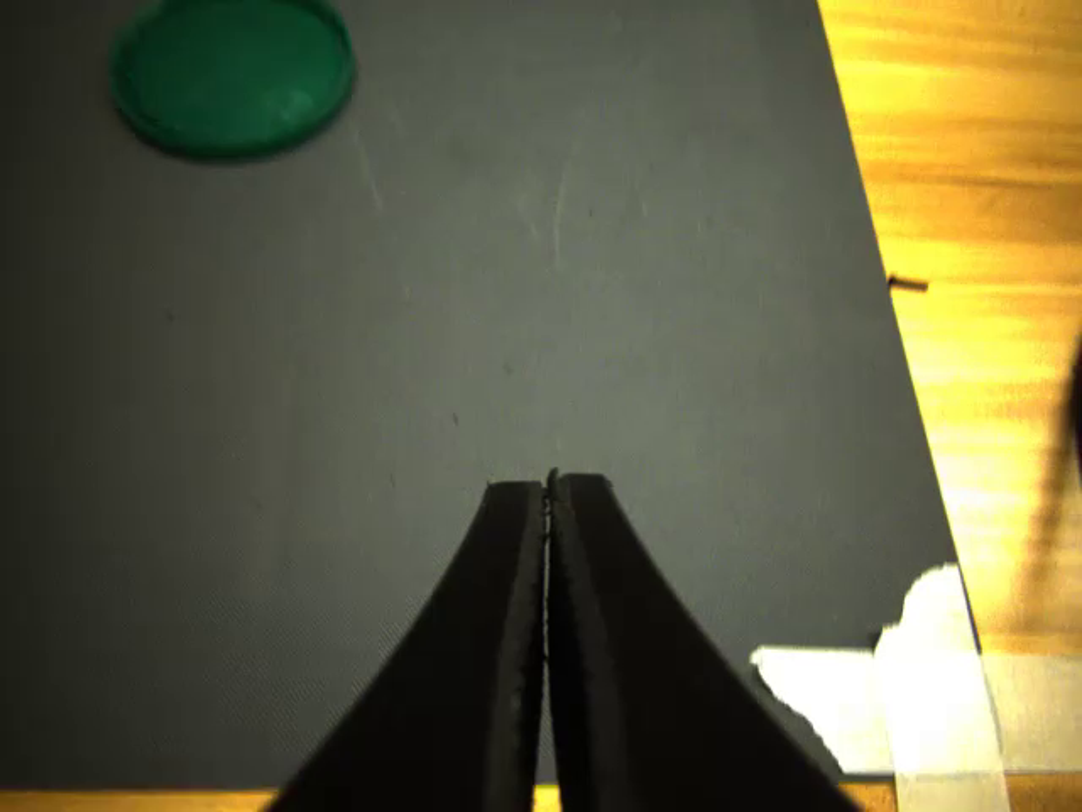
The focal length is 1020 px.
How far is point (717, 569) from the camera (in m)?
0.252
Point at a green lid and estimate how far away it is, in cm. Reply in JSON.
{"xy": [232, 75], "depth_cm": 30.5}
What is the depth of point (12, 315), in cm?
27.0
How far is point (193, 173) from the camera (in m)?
0.295
